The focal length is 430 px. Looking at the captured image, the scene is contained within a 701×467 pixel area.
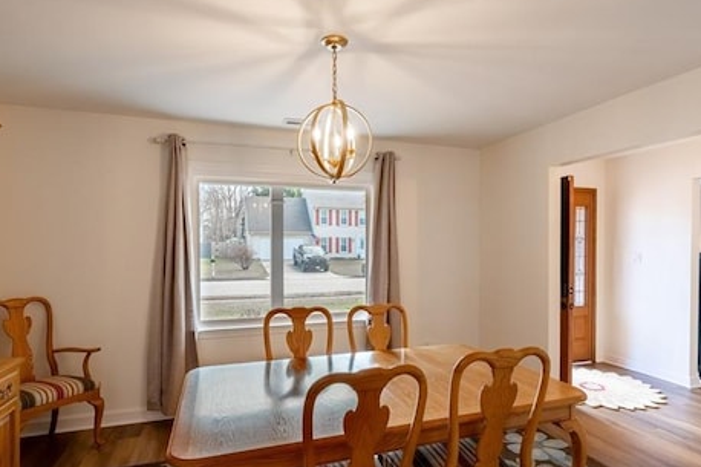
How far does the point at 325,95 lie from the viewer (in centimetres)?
305

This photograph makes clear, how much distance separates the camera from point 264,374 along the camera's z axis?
7.45 feet

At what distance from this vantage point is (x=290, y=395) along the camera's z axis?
1953 millimetres

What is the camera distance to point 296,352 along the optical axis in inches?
104

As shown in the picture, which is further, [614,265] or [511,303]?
[614,265]

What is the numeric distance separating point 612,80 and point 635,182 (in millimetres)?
2765

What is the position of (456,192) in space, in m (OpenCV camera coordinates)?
(1.13, -0.43, 4.56)

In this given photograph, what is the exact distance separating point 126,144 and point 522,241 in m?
3.50

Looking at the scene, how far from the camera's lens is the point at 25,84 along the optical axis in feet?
9.58

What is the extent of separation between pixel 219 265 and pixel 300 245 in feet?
2.48

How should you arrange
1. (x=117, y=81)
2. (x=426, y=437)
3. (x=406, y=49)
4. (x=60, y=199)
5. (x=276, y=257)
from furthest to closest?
(x=276, y=257) > (x=60, y=199) > (x=117, y=81) > (x=406, y=49) > (x=426, y=437)

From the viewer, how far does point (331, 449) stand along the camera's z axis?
1.51 metres

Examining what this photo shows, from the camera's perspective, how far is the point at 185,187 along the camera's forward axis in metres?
3.63

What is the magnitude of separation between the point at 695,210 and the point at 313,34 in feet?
14.4

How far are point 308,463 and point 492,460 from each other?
765 mm

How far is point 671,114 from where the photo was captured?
2.66 meters

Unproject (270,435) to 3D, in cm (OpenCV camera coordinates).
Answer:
(-29, 72, 153)

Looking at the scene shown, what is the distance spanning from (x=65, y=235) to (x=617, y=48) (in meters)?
3.91

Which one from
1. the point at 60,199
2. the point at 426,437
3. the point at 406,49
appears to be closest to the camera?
the point at 426,437

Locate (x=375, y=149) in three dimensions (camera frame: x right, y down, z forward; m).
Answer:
(0.25, -0.81, 4.27)

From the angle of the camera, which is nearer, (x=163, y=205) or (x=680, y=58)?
(x=680, y=58)

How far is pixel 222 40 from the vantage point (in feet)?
7.47

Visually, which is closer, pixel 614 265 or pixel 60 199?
pixel 60 199
